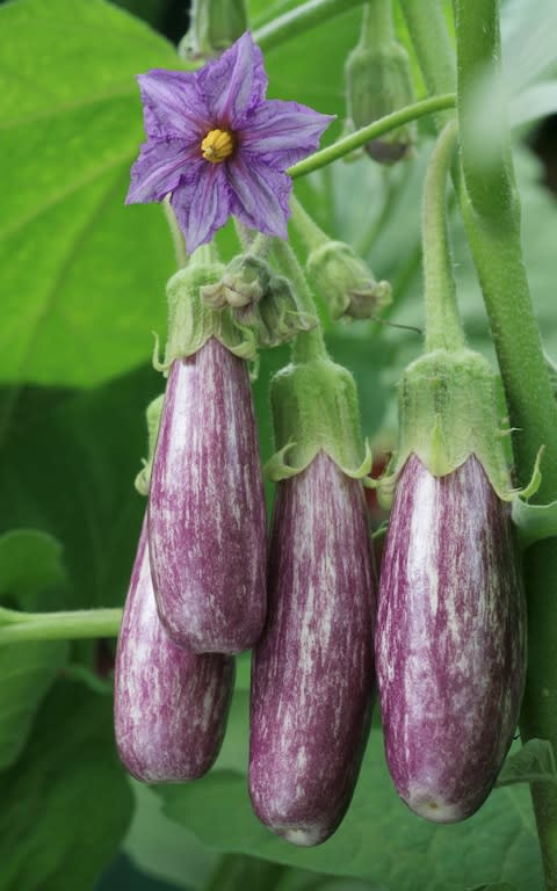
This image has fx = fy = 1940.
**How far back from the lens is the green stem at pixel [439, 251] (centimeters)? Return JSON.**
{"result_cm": 45.0}

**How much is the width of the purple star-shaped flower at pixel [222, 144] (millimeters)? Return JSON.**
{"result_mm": 49}

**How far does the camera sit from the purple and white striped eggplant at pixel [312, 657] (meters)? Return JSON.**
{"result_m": 0.425}

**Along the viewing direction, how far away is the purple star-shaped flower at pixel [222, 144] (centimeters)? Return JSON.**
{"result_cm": 43.4}

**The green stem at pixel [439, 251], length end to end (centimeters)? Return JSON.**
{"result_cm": 5.0}

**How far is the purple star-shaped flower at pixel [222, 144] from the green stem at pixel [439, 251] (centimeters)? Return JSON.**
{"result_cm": 5.7}

